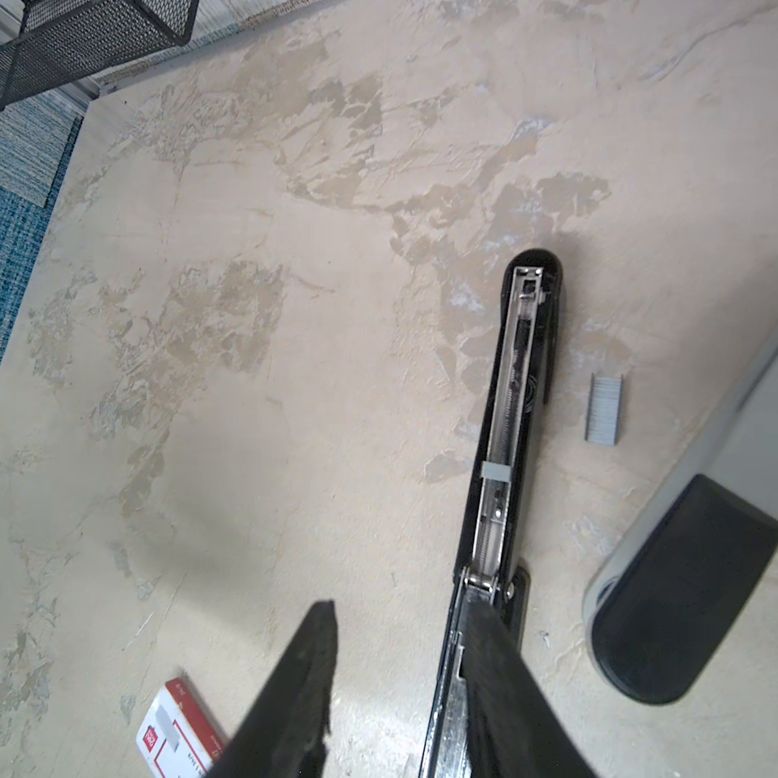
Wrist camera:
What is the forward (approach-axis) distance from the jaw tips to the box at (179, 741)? 8 centimetres
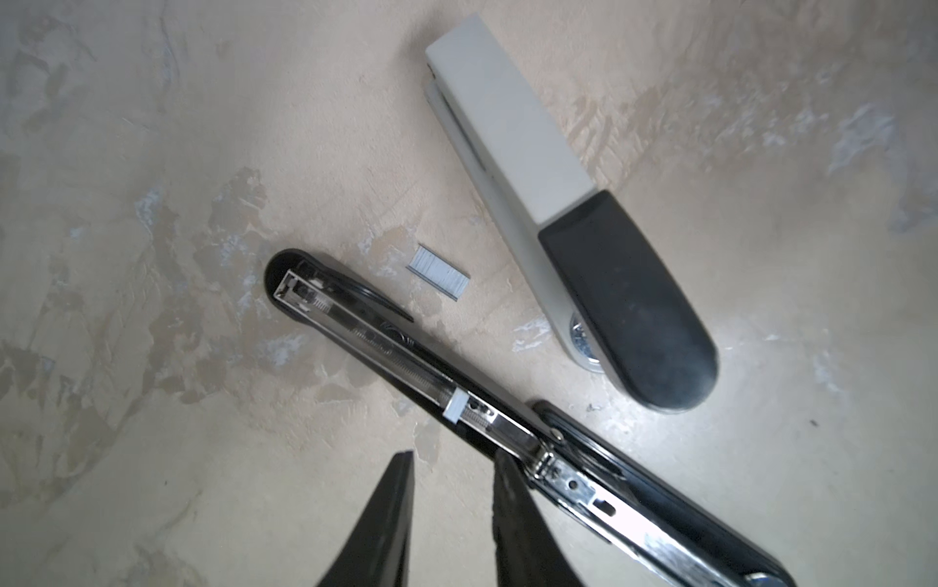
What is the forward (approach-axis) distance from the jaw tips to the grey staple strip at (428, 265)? 9 centimetres
